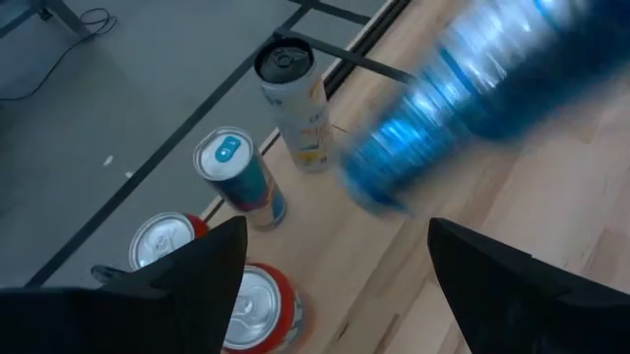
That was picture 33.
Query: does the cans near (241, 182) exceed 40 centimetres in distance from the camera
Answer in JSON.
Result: {"answer": false}
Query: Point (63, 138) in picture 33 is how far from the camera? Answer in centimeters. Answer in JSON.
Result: {"answer_cm": 178.1}
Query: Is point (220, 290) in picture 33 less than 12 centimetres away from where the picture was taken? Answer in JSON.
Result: {"answer": true}
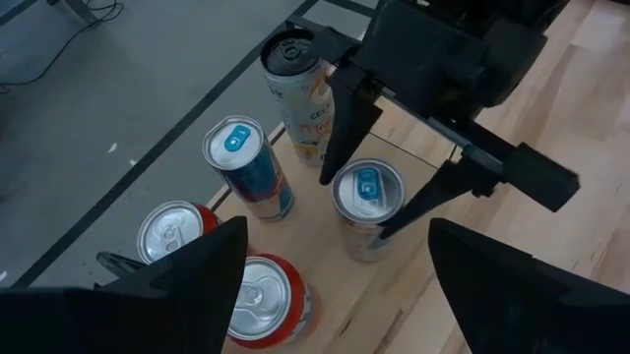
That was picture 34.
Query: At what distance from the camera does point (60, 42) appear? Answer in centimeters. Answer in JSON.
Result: {"answer_cm": 212.9}
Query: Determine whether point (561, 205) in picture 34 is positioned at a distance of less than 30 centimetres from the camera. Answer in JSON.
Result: {"answer": true}
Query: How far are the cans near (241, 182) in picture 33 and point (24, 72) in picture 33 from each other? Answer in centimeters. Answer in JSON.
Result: {"answer_cm": 274.2}
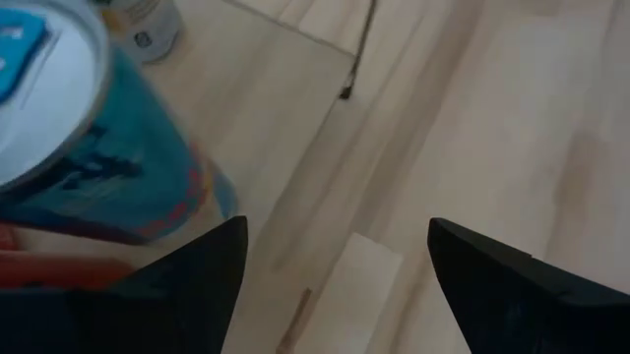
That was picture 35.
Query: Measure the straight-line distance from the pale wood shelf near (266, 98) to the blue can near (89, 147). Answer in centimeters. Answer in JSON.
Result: {"answer_cm": 15.7}
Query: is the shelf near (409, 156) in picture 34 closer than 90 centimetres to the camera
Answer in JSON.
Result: {"answer": true}
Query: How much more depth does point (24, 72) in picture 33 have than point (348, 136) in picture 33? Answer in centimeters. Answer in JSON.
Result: {"answer_cm": 168.5}
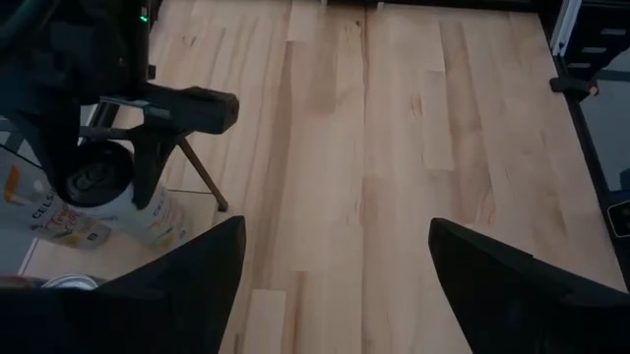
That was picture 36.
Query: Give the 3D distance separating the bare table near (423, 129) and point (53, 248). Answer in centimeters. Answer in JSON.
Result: {"answer_cm": 51.0}
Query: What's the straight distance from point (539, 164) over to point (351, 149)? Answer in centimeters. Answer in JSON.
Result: {"answer_cm": 28.2}
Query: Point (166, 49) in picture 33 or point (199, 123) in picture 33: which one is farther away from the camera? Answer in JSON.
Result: {"answer": "point (166, 49) in picture 33"}
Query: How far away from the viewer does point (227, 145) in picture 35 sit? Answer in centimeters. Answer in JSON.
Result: {"answer_cm": 20.1}
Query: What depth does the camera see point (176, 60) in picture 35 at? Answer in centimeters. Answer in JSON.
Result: {"answer_cm": 21.7}
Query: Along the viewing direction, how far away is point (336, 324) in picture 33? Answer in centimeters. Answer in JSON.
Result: {"answer_cm": 31.4}
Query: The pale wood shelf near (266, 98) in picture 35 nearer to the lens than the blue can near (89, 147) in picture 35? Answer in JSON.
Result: {"answer": false}
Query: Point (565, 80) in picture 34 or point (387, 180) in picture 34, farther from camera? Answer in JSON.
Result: {"answer": "point (565, 80) in picture 34"}
